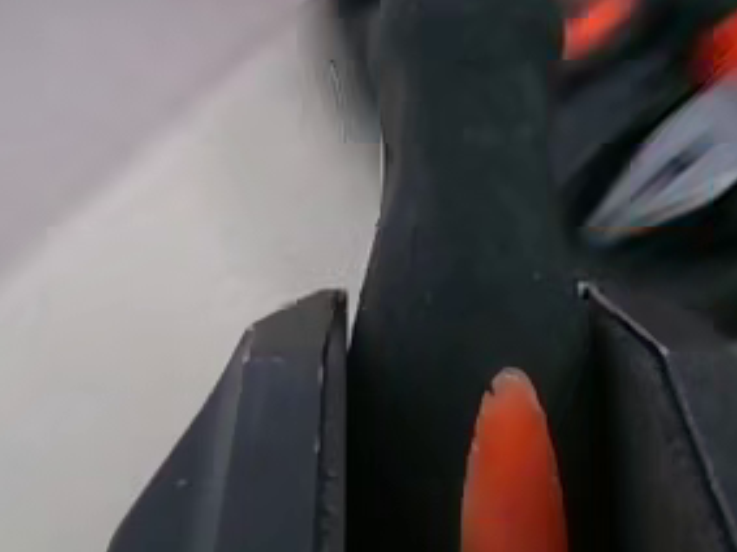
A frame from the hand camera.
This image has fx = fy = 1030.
Operator: Which of the screwdriver at x=472, y=428 and the spot at pixel x=649, y=253 is at the greater distance from the camera?
Robot: spot at pixel x=649, y=253
Operator: Tell me the distance from the viewpoint to the spot at pixel x=399, y=136. Use meters. Leave out the unit.
Robot: 0.095
Operator: Need depth of the spot at pixel x=82, y=269 from the camera. Use meters. Leave out the unit.
Robot: 0.233
Operator: I want to know how far the spot at pixel x=714, y=483 is from the camera. Use meters. Leave out the unit.
Robot: 0.063
Operator: What distance separates the spot at pixel x=709, y=303 from the camera? Use meters. Leave out the unit.
Robot: 0.185
Operator: What depth would a depth sensor at the camera report for the spot at pixel x=477, y=345? Use meters. Leave out the unit.
Robot: 0.078
Operator: Give me the range from the camera to the spot at pixel x=360, y=316. Use meters. Leave out the unit.
Robot: 0.087
Operator: Can you measure the screwdriver at x=472, y=428 to the spot at pixel x=82, y=269? Use meters. Leave out the unit.
Robot: 0.174
